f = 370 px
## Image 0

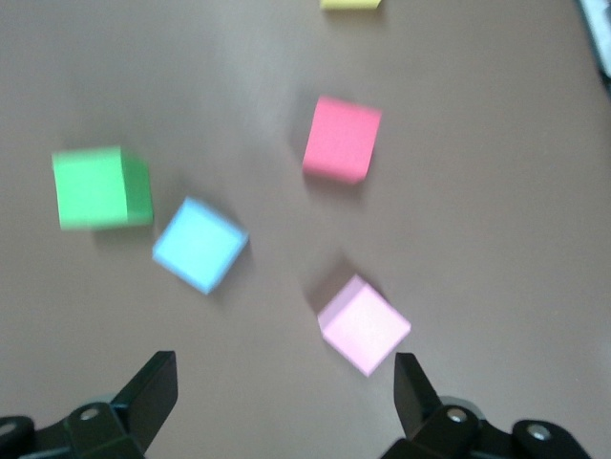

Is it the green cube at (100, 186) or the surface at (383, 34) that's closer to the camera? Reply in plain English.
Should be the green cube at (100, 186).

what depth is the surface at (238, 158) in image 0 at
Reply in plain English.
The depth is 0.395 meters.

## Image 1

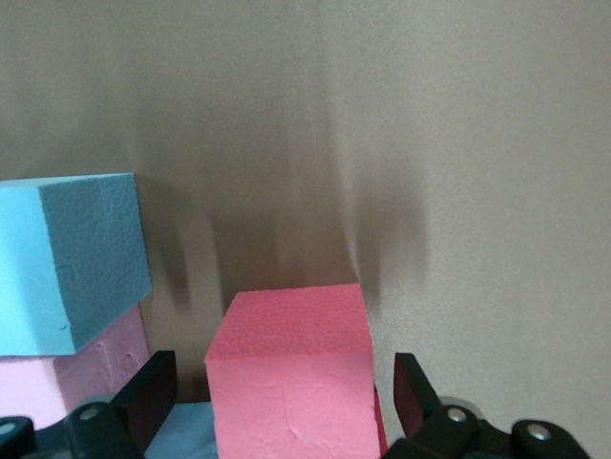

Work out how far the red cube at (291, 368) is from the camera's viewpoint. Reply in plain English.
The red cube at (291, 368) sits about 0.123 meters away.

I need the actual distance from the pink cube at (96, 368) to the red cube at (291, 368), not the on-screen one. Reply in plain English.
0.088 meters or so.

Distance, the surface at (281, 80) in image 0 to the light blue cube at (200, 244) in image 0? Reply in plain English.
I get 0.195 meters.

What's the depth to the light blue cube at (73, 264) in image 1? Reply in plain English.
It's about 0.131 meters away.

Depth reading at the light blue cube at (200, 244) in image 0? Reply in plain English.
That's 0.336 meters.

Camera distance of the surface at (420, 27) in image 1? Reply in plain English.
It's 0.151 meters away.

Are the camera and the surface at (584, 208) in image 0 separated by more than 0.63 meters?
no

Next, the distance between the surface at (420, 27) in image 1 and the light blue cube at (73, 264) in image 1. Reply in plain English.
Somewhere around 0.163 meters.

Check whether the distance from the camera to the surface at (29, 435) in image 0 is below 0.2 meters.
yes

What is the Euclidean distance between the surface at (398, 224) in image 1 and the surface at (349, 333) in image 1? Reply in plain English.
I get 0.061 meters.

